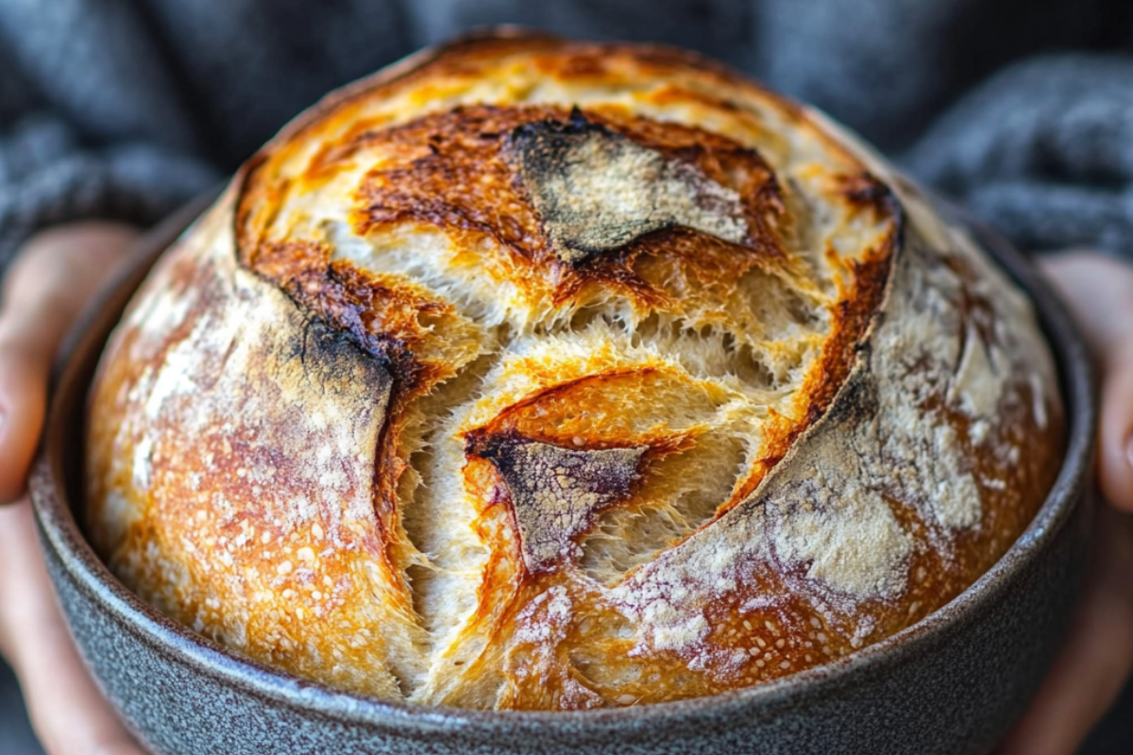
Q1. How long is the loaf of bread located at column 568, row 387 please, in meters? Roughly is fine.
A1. about 0.20 meters

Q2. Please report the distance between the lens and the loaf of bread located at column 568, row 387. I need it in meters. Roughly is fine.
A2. about 0.31 meters

